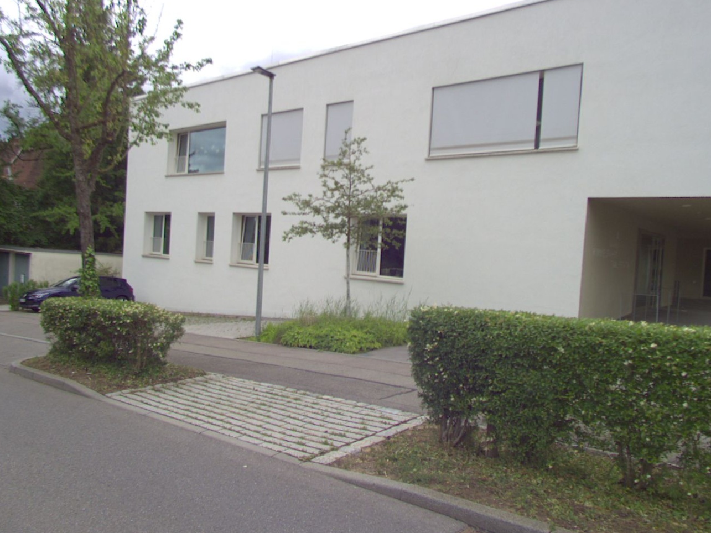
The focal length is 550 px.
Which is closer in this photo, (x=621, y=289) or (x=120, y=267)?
(x=621, y=289)

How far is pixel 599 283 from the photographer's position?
13700mm

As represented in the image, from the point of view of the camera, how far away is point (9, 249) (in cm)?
2635

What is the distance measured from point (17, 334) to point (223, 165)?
948 cm

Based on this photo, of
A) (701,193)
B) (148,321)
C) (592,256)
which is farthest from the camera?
(592,256)

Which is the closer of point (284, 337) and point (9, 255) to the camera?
point (284, 337)

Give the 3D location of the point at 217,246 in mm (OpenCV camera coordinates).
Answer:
(-5229, -738, 20549)

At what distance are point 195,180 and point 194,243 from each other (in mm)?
2409

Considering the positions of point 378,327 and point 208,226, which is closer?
point 378,327

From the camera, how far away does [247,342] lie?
11810 mm

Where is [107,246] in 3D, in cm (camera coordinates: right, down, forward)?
(-1492, -115, 3241)

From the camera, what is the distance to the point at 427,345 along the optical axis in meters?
11.4

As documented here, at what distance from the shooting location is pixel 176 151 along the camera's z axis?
23.2 meters

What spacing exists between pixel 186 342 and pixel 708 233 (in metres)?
21.4

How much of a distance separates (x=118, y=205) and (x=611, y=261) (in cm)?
2649

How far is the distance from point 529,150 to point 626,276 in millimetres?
5142

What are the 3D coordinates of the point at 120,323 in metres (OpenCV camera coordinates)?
(-3.14, 0.74, 7.20)

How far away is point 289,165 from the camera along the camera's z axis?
60.3 feet

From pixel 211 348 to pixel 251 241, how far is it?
1031 cm

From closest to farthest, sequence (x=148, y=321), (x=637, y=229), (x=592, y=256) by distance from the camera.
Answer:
(x=148, y=321) → (x=592, y=256) → (x=637, y=229)

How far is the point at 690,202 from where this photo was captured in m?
12.9

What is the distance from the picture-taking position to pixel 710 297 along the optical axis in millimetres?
27320

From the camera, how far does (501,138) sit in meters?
13.8
